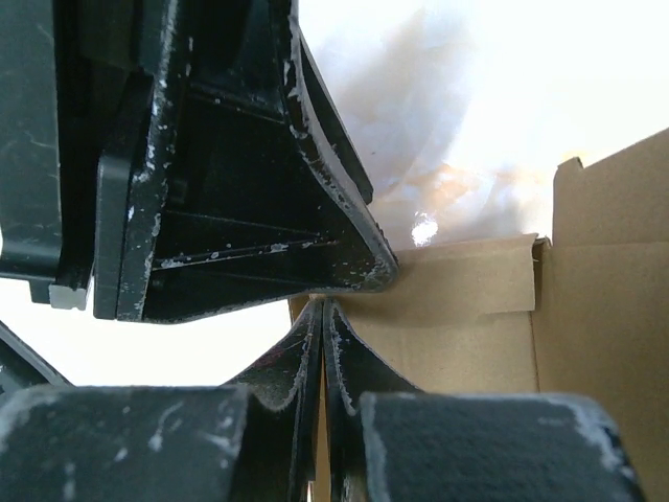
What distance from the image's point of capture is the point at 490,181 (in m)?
0.155

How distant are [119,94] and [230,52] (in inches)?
0.89

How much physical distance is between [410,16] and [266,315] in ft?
0.453

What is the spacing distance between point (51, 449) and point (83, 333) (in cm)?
21.5

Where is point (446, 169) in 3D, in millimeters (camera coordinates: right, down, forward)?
(44, -33, 159)

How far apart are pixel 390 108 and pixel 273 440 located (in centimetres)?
14.9

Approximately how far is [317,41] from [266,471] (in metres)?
0.175

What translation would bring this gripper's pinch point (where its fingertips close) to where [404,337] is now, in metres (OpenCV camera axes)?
(0.031, 0.012, 0.012)

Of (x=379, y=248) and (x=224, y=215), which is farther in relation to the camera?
(x=379, y=248)

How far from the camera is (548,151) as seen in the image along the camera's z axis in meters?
0.149

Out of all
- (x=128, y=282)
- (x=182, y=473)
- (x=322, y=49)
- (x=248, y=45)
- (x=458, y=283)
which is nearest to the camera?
(x=182, y=473)

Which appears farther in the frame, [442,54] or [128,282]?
[442,54]

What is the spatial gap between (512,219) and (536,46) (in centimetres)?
6.4

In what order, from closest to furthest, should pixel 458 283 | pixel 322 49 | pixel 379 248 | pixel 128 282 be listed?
pixel 128 282 → pixel 379 248 → pixel 458 283 → pixel 322 49

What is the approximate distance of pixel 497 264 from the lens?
13.8 cm

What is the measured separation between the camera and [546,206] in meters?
0.149

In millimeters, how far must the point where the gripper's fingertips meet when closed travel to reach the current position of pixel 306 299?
25

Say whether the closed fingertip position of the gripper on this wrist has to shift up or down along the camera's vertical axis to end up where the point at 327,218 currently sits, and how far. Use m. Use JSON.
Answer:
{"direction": "up", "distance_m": 0.029}

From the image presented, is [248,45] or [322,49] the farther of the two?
[322,49]

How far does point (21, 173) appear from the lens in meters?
0.067

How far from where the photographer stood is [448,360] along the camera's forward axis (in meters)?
0.157

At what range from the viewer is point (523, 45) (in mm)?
151

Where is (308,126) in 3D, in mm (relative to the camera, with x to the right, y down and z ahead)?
(-5, -24, 76)

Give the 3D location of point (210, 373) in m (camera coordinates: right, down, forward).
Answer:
(-0.058, 0.056, 0.191)

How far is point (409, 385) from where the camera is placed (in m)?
0.080

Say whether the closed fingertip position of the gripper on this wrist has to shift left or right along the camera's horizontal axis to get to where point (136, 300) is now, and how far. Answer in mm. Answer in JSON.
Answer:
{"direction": "left", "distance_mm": 41}

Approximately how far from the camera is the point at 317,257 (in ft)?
0.379
